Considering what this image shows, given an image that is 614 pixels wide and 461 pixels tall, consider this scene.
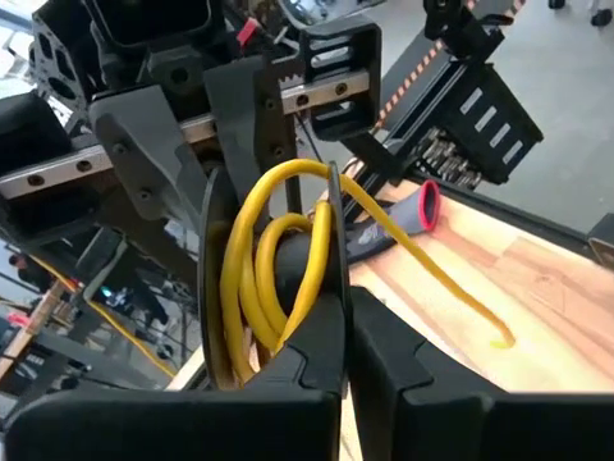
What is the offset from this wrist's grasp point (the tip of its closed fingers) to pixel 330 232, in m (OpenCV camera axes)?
(-0.004, -0.020, 0.002)

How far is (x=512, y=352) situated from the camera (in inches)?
14.15

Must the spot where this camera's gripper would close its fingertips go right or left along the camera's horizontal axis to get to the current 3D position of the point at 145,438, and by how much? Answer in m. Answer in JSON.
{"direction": "left", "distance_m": 0.025}

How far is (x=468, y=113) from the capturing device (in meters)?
0.687

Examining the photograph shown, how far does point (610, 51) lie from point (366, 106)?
1.753 metres

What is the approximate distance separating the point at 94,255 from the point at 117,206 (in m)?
0.924

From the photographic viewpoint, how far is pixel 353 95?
0.214m

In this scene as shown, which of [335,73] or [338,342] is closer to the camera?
[338,342]

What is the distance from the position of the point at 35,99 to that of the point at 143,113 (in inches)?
1.82

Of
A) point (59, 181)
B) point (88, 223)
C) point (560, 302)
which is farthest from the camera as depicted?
point (560, 302)

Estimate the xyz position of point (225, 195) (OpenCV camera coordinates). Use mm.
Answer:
(-23, -10, 117)

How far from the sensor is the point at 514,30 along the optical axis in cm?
207.3

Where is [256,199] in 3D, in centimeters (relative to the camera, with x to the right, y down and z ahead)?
(-1.4, -0.9, 11.6)

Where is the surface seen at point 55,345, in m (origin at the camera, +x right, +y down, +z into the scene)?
(-1.560, 0.711, 2.551)

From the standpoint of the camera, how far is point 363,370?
82 mm

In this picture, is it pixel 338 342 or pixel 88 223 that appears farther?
pixel 88 223

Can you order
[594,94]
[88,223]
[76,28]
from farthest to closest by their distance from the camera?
[594,94] > [76,28] > [88,223]

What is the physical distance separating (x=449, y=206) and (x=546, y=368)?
25.3 cm

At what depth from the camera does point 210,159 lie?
187mm

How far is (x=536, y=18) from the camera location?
198.1 cm

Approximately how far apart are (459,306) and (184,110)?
35.8 centimetres

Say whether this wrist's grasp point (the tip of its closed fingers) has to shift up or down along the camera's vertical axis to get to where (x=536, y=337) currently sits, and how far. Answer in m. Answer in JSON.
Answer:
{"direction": "down", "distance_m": 0.072}

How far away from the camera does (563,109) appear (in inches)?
59.42

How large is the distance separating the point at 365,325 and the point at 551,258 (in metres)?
0.372

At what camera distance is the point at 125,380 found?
279.6 centimetres

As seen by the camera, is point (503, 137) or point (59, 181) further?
point (503, 137)

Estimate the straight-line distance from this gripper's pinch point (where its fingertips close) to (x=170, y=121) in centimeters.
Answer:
10.1
